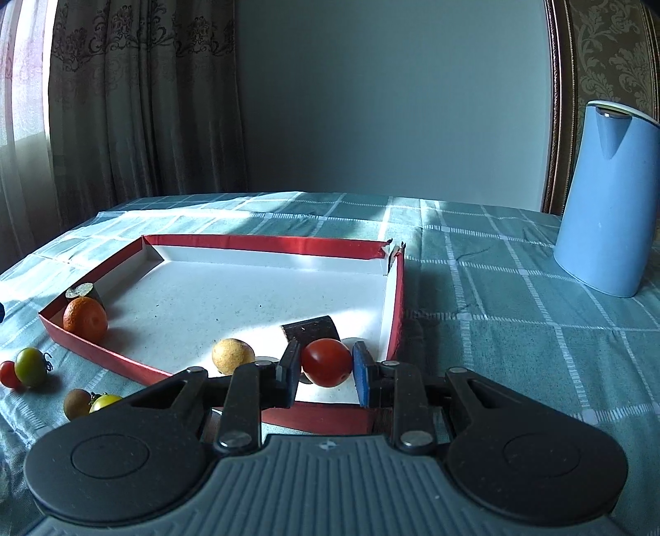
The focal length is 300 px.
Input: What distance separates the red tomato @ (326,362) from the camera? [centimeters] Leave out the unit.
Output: 13
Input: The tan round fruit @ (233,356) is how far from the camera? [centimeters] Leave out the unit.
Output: 18
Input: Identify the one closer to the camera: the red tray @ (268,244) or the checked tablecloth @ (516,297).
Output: checked tablecloth
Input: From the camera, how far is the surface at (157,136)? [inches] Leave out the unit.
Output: 36
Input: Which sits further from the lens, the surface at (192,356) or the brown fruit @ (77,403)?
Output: surface at (192,356)
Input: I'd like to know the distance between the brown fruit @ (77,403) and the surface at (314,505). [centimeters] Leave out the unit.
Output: 20
